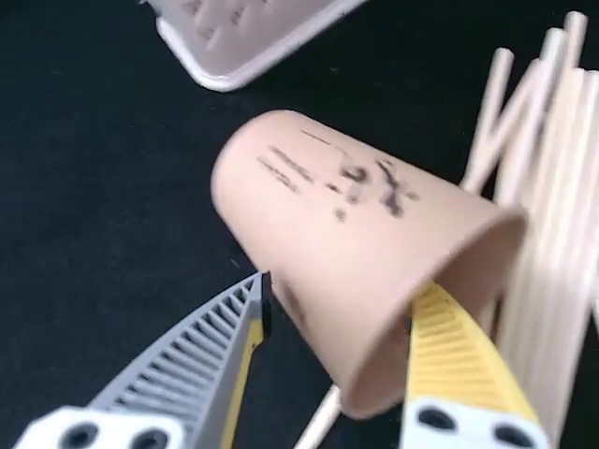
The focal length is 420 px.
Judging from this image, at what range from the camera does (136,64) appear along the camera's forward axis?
0.768 ft

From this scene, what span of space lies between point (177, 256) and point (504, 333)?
13.7cm

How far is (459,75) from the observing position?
0.660 ft

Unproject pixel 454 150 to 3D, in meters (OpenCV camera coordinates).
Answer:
(0.073, -0.031, 0.189)

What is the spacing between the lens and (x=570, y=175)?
0.560ft

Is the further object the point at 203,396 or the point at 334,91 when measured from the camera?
the point at 334,91

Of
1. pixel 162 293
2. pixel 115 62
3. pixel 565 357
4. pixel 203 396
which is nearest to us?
pixel 203 396

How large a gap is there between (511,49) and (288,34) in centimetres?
10.7

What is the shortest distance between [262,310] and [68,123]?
0.576 ft

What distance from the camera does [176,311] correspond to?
0.19 meters

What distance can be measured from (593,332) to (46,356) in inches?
8.78

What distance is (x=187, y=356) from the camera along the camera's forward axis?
0.305ft

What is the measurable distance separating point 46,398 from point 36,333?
0.03m

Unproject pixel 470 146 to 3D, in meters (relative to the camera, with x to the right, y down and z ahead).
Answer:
(0.080, -0.032, 0.189)

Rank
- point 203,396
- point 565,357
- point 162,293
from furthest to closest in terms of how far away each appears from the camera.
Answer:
point 162,293 → point 565,357 → point 203,396

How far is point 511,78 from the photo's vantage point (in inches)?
7.73

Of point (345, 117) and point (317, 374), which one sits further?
point (345, 117)

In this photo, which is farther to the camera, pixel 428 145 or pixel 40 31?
pixel 40 31

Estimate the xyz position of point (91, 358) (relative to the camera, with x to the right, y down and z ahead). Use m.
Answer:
(-0.086, 0.061, 0.185)

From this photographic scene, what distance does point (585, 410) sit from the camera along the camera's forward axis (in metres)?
0.15

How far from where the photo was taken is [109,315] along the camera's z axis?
190 millimetres

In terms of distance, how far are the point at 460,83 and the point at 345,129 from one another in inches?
2.26

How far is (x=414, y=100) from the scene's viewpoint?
20.1 centimetres
